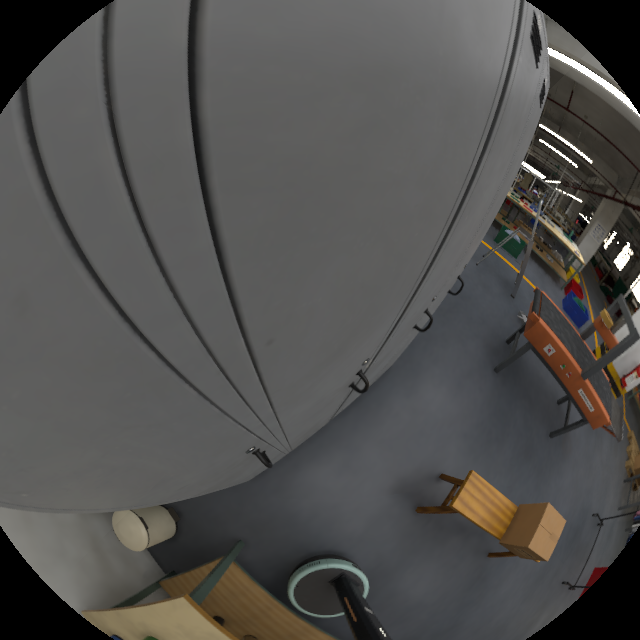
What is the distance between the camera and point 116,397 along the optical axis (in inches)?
2.97

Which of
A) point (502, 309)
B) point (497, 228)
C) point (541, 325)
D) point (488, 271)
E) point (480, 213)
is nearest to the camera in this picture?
point (480, 213)

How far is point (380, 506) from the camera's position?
1.030 meters

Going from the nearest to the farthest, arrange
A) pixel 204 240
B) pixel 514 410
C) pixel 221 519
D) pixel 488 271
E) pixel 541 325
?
pixel 204 240, pixel 221 519, pixel 541 325, pixel 514 410, pixel 488 271

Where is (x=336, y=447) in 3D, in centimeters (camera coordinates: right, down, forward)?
(10.1, 77.7, 124.8)

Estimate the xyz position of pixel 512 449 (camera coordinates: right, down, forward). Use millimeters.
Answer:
(1600, 1076, 1206)

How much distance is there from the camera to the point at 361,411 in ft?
4.580

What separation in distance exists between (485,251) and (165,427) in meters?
4.027

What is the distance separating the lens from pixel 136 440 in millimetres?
106

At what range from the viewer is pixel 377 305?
256 mm

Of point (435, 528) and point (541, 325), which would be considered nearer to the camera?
point (435, 528)

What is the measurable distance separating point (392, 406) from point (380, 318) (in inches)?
52.28

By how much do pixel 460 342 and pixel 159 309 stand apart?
7.142 ft

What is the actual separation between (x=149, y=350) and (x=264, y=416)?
212 millimetres

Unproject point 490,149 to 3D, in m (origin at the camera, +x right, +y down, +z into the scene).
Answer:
(0.212, -0.212, 0.171)

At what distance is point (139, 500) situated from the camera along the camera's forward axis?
182 millimetres

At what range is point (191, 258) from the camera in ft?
0.223

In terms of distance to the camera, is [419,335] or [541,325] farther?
[419,335]

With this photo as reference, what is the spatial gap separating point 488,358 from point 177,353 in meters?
2.326

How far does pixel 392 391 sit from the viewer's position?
1.492 metres

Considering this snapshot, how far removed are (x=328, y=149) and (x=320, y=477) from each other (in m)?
1.452

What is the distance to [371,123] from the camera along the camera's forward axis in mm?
71
